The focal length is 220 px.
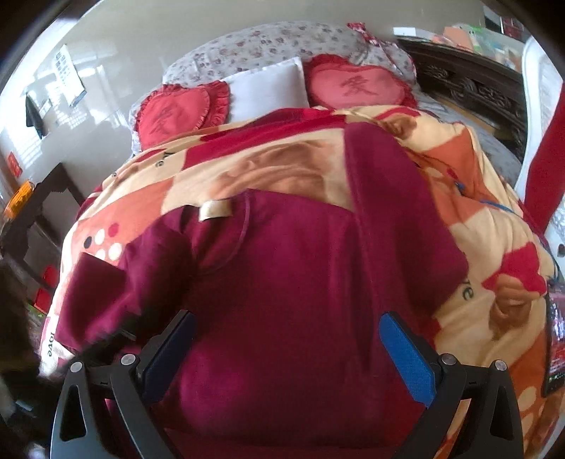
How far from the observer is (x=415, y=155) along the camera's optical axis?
341 mm

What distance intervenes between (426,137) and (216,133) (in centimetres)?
44.5

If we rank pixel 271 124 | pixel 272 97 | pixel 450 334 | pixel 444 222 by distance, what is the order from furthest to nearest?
pixel 272 97, pixel 271 124, pixel 444 222, pixel 450 334

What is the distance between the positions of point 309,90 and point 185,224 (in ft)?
2.34

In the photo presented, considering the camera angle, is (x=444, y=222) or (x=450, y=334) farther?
(x=444, y=222)

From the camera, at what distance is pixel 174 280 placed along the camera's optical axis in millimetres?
200

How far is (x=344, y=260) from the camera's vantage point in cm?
19.1

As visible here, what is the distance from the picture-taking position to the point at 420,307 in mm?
159

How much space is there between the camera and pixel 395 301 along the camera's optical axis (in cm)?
13.5

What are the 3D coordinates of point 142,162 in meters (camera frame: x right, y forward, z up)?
(-0.297, 0.362, 0.186)

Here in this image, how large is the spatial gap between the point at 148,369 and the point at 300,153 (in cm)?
28.9

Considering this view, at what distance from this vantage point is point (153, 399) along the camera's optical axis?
0.06 m

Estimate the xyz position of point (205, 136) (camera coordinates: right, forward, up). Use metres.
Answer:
(-0.165, 0.396, 0.242)

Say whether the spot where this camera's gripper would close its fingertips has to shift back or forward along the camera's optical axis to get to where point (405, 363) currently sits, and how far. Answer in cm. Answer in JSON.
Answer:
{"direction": "back", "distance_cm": 5.3}

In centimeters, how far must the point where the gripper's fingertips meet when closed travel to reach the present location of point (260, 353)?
7.1

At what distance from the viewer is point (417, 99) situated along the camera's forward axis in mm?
588

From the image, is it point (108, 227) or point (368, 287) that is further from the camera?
point (108, 227)

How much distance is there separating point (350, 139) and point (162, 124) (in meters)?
0.69

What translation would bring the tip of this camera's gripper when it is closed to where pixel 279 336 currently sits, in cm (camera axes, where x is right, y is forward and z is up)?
(-0.5, 4.9, -3.7)

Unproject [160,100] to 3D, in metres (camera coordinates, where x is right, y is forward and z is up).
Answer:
(-0.477, 0.598, 0.583)

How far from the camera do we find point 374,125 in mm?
300

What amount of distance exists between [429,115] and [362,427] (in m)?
0.56

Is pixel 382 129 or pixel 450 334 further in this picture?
pixel 382 129

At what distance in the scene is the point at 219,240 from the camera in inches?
9.24

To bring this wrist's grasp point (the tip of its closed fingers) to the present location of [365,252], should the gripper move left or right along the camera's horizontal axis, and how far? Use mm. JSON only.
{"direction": "right", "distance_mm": 62}

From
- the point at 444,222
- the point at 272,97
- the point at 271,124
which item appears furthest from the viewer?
the point at 272,97

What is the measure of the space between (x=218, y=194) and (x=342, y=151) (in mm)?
177
